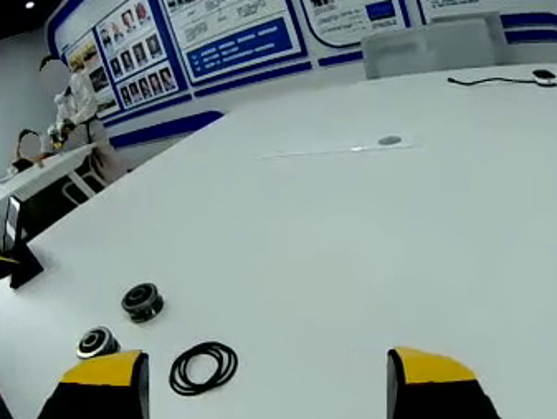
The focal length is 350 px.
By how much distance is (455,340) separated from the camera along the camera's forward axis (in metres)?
0.201

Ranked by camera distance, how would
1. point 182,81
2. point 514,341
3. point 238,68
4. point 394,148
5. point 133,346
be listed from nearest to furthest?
point 514,341, point 133,346, point 394,148, point 238,68, point 182,81

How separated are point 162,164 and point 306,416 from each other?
30.99 inches

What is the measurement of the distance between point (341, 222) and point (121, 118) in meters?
3.838

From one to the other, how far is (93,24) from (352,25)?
2.781 metres

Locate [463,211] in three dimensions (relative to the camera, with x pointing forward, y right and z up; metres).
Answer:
(0.321, 0.188, -0.004)

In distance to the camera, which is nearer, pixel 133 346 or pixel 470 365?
pixel 470 365

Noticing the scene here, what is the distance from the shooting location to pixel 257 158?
2.209 feet

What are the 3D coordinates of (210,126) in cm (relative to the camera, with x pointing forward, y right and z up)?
(112.4, -22.4, 27.3)

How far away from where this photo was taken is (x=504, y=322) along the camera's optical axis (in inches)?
7.69

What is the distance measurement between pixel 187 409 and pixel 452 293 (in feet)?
0.693

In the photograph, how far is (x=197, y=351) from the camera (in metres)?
0.263

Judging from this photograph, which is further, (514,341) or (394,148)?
(394,148)

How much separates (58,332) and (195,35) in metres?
2.774

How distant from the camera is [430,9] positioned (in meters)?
1.705

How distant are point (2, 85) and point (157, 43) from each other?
224.3 cm

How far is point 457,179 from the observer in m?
0.377

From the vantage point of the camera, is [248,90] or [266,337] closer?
[266,337]

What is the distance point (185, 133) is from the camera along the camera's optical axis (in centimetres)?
326.7

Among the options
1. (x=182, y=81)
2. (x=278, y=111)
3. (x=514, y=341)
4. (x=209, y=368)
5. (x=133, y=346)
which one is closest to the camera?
(x=514, y=341)

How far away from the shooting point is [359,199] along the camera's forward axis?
412mm

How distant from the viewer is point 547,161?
33.7cm

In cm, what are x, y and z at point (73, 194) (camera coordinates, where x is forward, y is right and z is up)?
(200.6, -133.4, 8.2)
